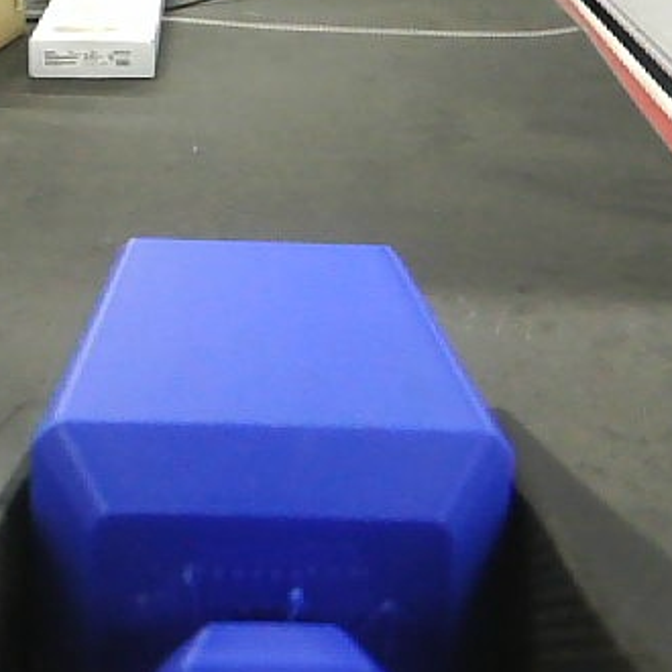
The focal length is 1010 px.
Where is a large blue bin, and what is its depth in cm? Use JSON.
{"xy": [267, 442], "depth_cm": 9.3}
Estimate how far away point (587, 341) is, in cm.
65.6
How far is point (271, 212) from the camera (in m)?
0.828
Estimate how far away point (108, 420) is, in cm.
9.5
